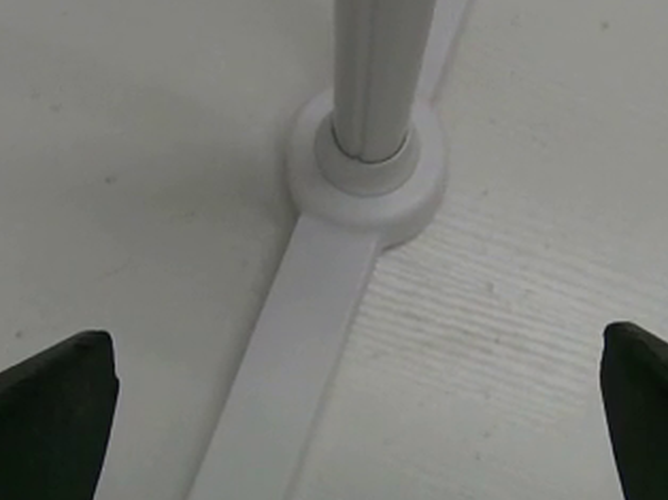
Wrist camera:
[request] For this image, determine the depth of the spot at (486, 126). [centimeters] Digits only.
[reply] 32.3
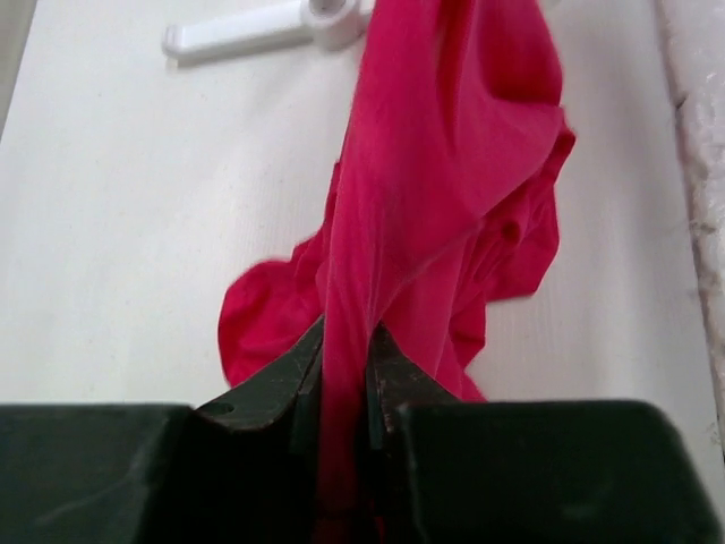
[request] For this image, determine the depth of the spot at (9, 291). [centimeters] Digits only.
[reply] 46.4
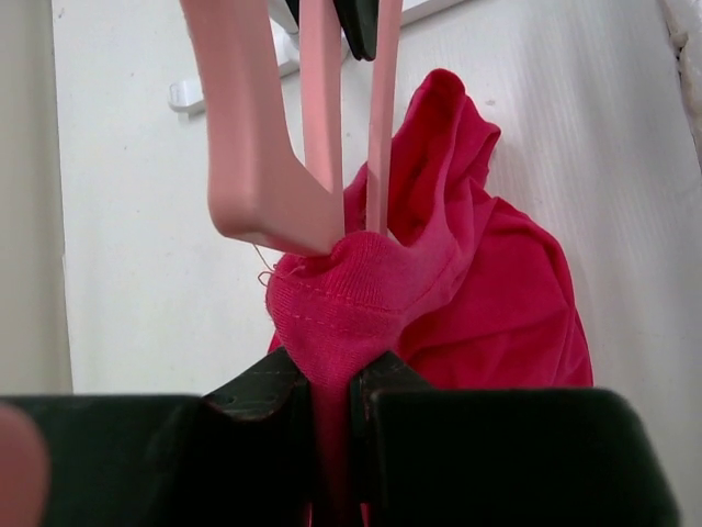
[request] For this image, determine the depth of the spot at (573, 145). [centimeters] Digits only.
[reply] 29.9
